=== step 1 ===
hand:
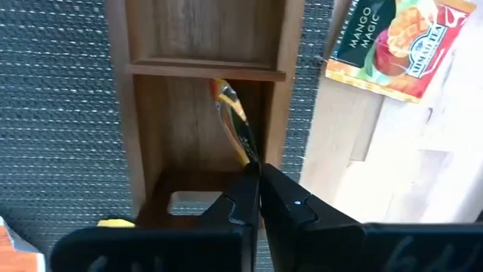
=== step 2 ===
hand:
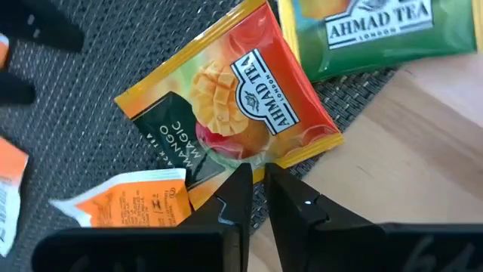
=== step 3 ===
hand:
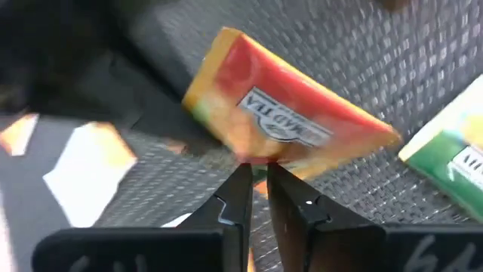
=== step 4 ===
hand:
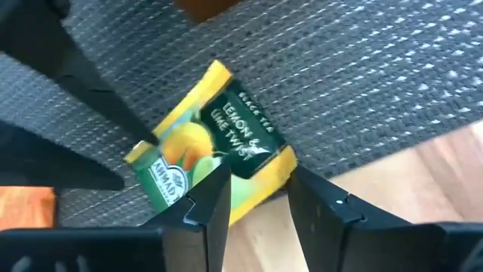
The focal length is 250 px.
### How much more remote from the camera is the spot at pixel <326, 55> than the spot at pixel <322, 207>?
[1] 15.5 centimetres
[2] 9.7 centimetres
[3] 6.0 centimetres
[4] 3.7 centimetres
4

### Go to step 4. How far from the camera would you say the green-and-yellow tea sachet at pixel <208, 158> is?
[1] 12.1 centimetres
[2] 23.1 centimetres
1

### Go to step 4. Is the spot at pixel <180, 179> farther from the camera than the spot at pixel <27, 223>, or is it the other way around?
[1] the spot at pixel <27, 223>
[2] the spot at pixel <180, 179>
1

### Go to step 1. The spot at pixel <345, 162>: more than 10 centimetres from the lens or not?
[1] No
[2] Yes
2

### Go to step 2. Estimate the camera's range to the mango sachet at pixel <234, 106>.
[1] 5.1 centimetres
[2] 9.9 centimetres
2

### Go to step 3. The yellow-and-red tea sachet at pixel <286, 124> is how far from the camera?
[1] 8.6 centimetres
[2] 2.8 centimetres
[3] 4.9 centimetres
1

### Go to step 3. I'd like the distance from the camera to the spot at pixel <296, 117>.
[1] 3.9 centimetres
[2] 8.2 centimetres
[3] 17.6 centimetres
2

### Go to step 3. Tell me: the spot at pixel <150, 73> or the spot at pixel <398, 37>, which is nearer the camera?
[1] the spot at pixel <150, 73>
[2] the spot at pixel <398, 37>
1

